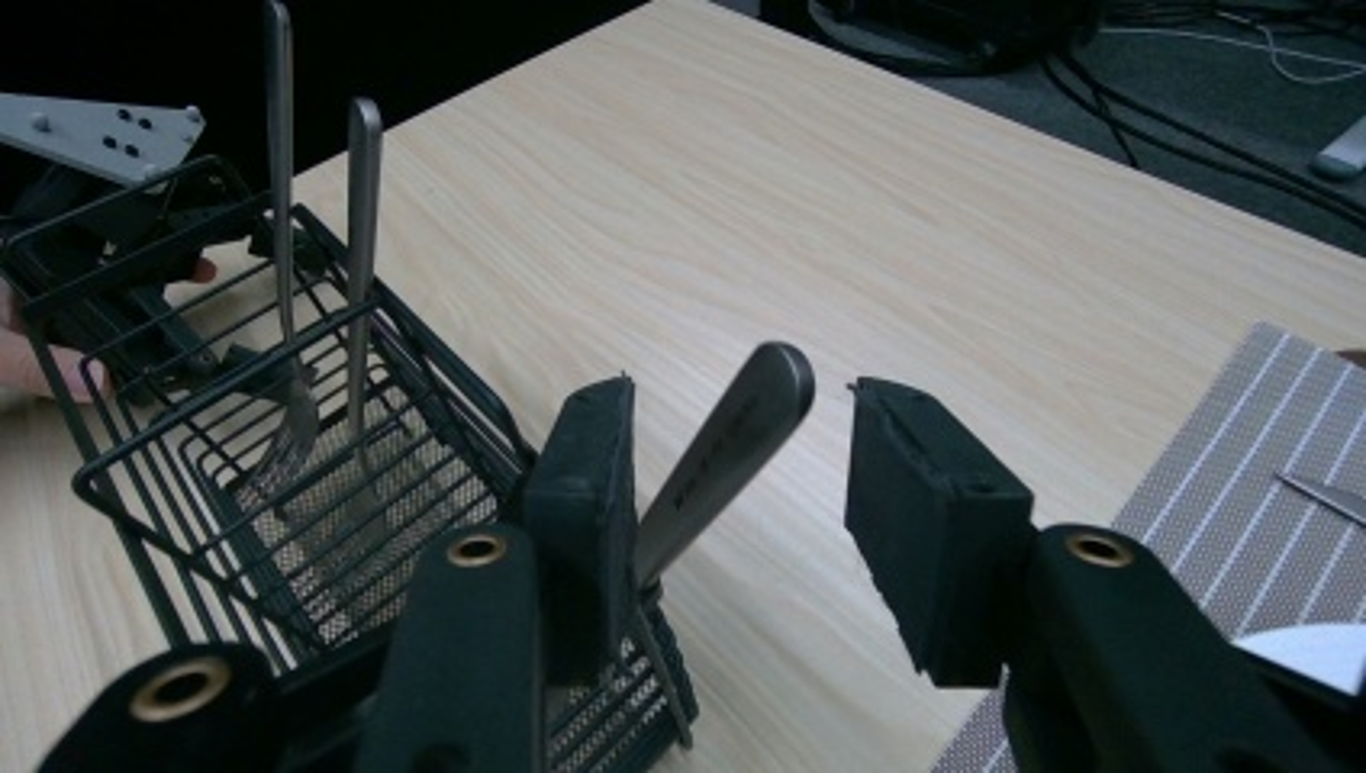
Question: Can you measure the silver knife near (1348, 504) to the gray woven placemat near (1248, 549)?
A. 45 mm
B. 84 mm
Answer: A.

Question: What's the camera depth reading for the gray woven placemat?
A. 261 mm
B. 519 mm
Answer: A.

